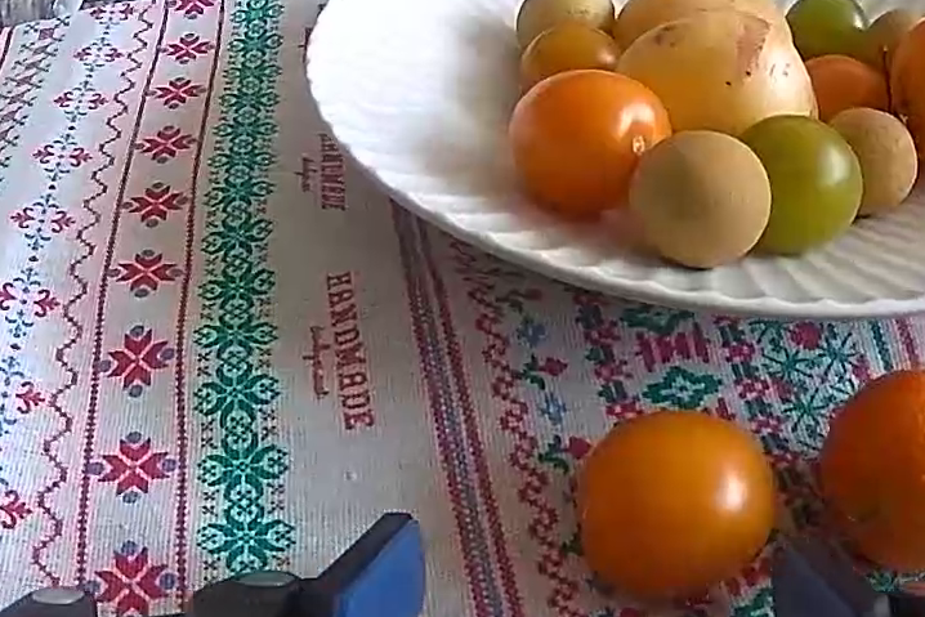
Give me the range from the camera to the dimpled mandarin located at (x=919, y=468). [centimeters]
The camera is 15.8 centimeters from the dimpled mandarin located at (x=919, y=468).
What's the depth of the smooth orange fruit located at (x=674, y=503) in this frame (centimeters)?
Approximately 15.8 centimeters.
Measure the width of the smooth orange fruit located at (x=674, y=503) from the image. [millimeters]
It's about 36 millimeters across.
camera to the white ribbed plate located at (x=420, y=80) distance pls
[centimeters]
Estimated at 24.0 centimeters.
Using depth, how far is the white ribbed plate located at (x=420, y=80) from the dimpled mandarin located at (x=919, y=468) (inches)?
That's roughly 6.2 inches.
